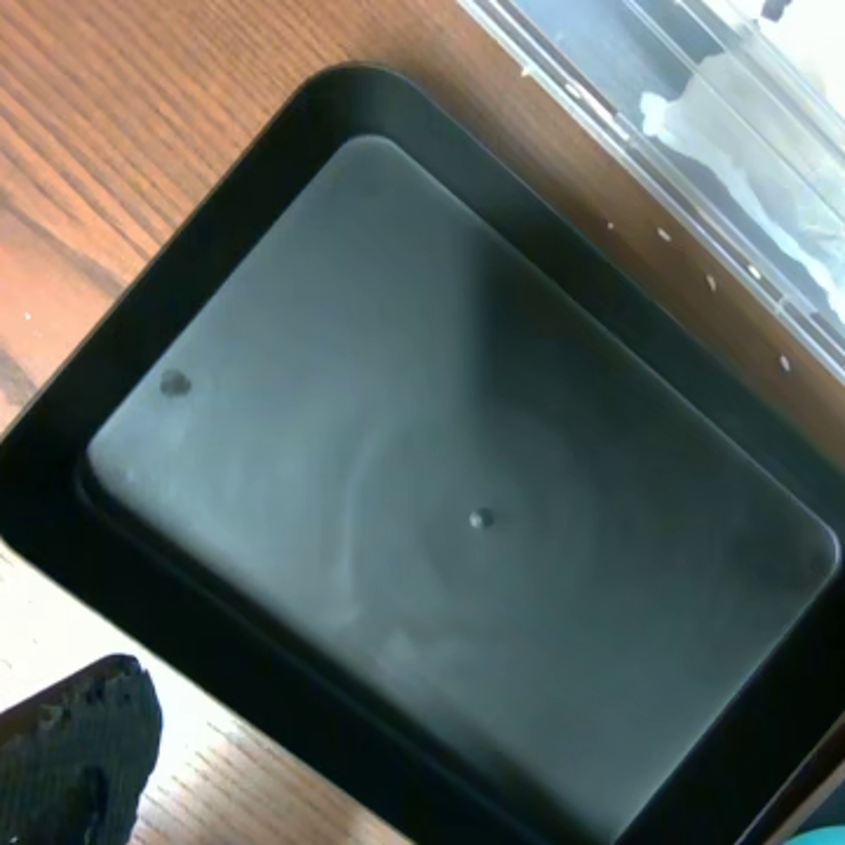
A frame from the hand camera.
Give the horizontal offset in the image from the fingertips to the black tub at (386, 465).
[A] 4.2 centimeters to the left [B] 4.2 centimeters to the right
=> [A]
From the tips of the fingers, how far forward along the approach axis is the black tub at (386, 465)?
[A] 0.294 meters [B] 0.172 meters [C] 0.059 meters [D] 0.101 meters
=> [B]
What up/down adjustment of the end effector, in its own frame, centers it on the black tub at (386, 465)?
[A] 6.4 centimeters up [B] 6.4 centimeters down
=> [B]
